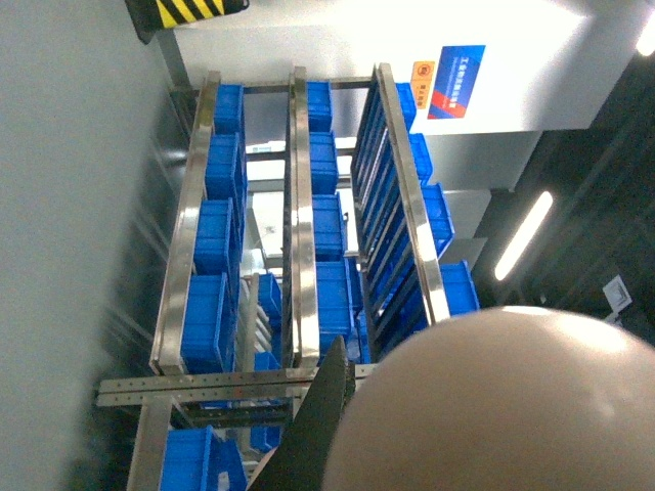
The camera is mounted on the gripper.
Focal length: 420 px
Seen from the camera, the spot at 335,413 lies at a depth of 8.2 centimeters.
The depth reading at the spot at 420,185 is 211.8 centimeters.
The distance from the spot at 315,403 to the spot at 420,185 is 211.3 centimeters.
